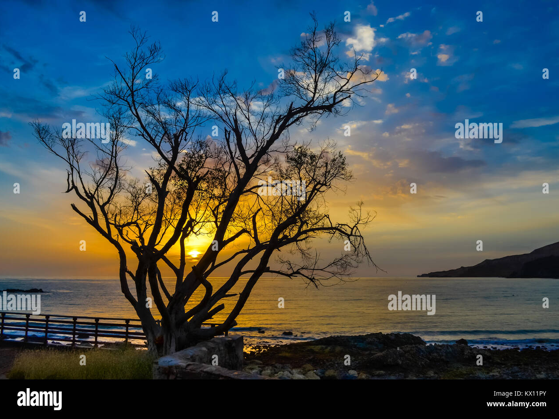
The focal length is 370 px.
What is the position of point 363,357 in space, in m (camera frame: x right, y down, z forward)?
(5.38, 9.44, 23.34)

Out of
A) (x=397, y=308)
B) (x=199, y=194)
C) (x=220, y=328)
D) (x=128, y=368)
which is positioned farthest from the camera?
(x=397, y=308)

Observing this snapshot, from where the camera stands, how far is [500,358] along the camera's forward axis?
2370cm

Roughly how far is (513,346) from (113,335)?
107 ft

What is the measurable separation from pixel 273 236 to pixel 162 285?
17.3ft

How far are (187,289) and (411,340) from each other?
76.3 feet

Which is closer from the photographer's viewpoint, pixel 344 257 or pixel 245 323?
pixel 344 257

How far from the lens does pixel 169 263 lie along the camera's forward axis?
13962mm

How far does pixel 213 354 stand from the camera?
11074 mm

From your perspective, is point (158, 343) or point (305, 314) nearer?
point (158, 343)

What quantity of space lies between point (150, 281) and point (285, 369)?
10.8 metres

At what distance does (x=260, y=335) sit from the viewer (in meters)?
38.8

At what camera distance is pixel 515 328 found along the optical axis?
151 feet

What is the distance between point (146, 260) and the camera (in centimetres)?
1225

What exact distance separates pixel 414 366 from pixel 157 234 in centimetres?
1569

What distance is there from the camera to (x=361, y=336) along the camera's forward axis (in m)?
29.2

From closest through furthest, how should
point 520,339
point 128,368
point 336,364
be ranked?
point 128,368
point 336,364
point 520,339

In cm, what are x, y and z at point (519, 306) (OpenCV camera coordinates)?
(4709, 1908, 7154)

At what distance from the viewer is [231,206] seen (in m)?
12.5

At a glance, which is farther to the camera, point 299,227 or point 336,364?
point 336,364

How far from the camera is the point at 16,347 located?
18.2m

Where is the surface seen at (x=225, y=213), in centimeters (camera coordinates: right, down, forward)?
(-184, 15, 1248)

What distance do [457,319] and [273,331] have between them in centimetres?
2963
